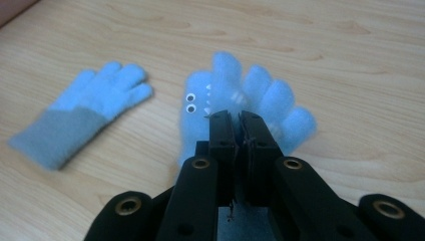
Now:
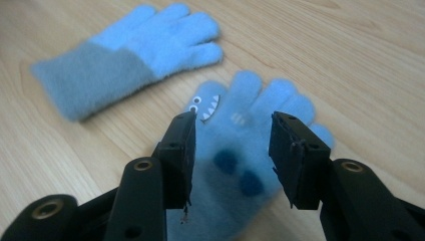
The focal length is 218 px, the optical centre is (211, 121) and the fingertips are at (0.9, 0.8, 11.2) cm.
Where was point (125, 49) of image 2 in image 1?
[79, 107]
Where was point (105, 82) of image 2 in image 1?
[71, 134]
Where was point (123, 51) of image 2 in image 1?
[78, 108]
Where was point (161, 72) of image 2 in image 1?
[111, 115]
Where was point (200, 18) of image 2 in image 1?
[130, 68]
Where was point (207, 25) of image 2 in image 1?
[136, 72]
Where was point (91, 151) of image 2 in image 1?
[74, 187]
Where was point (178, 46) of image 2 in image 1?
[119, 93]
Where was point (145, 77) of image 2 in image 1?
[100, 122]
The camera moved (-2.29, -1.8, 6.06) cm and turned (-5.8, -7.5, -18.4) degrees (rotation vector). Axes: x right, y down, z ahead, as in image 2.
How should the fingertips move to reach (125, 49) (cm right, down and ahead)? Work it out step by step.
Match in image 1: (79, 107)
Lens distortion: small
With the camera's turn undone = (79, 107) rotated by (5.8, 7.5, 18.4) degrees = (127, 52)
Parallax in y = 52 − 49 = 3 px, too small to triangulate
Estimated depth ≈ 15.2 cm
Right of the camera = (x − centre x) × depth ÷ focal length = (125 − 211) × 15.2 ÷ 218 = -6.0 cm
Down from the camera = (y − centre y) × depth ÷ focal length = (49 − 121) × 15.2 ÷ 218 = -5.0 cm
From the fingertips = (right, down, depth) − fingertips = (-6.0, -5.0, 15.2) − (0.9, 0.8, 11.2) = (-6.9, -5.8, 4.0) cm
Between the fingers? no
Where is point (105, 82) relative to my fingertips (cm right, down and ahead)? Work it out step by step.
Match in image 1: (71, 134)
Lens distortion: small
With the camera's turn undone = (71, 134) rotated by (5.8, 7.5, 18.4) degrees = (113, 74)
Parallax in x = 113 − 105 = 8 px, too small to triangulate
Estimated depth ≈ 13.9 cm
Right of the camera = (x − centre x) × depth ÷ focal length = (105 − 211) × 13.9 ÷ 218 = -6.8 cm
Down from the camera = (y − centre y) × depth ÷ focal length = (82 − 121) × 13.9 ÷ 218 = -2.5 cm
From the fingertips = (right, down, depth) − fingertips = (-6.8, -2.5, 13.9) − (0.9, 0.8, 11.2) = (-7.7, -3.3, 2.7) cm
Between the fingers? no
